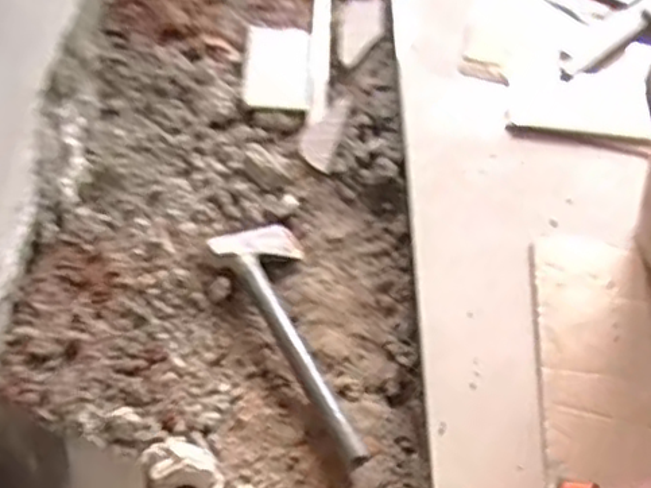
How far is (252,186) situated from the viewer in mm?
876

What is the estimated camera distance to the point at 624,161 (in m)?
0.864

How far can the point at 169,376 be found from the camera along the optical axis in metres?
0.726

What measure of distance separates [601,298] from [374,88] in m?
0.362

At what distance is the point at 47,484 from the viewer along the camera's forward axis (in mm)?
610

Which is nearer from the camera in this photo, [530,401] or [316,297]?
[530,401]

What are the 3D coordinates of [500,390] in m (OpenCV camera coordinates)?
(0.144, 0.120, 0.689)

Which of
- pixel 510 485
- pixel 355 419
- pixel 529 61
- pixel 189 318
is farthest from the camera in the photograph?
pixel 529 61

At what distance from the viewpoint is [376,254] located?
2.710 ft

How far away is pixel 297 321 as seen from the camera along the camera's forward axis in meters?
0.778

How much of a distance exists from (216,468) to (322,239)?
0.274 meters

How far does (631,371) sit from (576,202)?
0.193m

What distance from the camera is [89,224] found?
0.825 m

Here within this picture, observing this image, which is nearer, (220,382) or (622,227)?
(220,382)

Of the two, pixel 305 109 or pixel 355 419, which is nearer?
pixel 355 419

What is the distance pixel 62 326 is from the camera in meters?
0.745

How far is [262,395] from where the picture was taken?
28.27 inches

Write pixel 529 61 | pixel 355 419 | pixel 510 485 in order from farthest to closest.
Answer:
pixel 529 61 → pixel 355 419 → pixel 510 485

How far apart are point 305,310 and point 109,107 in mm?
333

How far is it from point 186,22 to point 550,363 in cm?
60.6

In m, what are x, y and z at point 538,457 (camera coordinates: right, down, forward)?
(0.166, 0.167, 0.652)

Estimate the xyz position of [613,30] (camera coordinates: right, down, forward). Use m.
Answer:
(0.344, -0.255, 1.005)

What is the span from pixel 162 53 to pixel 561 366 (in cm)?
58.1
